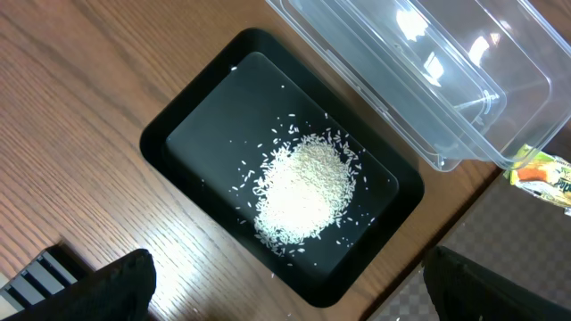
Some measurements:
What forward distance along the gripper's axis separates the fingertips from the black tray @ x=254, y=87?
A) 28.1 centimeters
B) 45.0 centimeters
A

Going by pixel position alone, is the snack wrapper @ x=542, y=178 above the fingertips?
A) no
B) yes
B

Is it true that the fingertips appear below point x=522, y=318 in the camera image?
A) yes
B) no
B

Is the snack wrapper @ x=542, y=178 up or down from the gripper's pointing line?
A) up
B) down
B

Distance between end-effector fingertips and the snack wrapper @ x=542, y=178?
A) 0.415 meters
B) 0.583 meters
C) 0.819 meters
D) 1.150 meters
A

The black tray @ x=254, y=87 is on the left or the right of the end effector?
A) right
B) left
B

